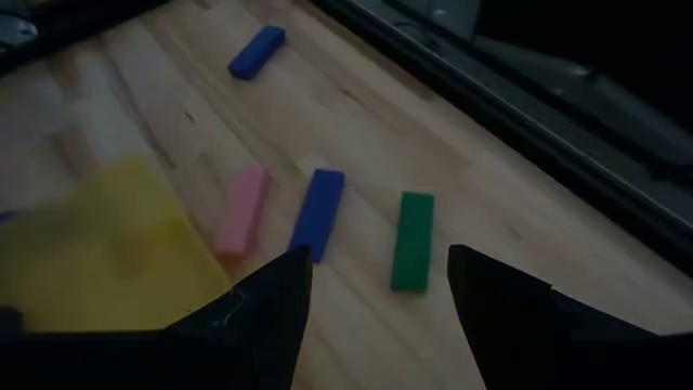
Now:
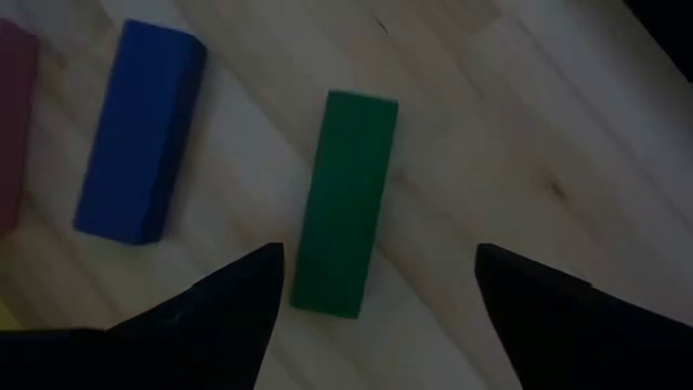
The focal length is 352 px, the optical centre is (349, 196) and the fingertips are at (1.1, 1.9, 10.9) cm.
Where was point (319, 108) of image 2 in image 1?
[396, 200]
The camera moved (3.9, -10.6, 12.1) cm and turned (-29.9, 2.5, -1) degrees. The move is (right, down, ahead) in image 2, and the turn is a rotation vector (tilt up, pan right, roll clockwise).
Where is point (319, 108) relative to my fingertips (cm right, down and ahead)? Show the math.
Match in image 1: (396, 200)
Lens distortion: small
With the camera's turn undone = (396, 200) rotated by (29.9, -2.5, 1) degrees = (387, 0)
Shift in y = 0 − 108 = -108 px
Pixels from centre = 0 − 196 = -196 px
Depth = (focal length × move down − pixels from centre × move ahead) / shift = (352 × (-10.6) − (-196) × 12.1) / (-108) = (-3731.2 − (-2371.6)) / (-108) = -1359.6 / (-108) = 12.6 cm
Right of the camera = (x − centre x) × depth / focal length = (319 − 349) × 12.6 / 352 = -1.1 cm
Down from the camera = (y − centre y) × depth / focal length = (108 − 196) × 12.6 / 352 = -3.1 cm
From the fingertips = (right, down, depth) − fingertips = (-1.1, -3.1, 12.6) − (1.1, 1.9, 10.9) = (-2.2, -5.0, 1.7) cm
Is that point where the fingertips would close? no
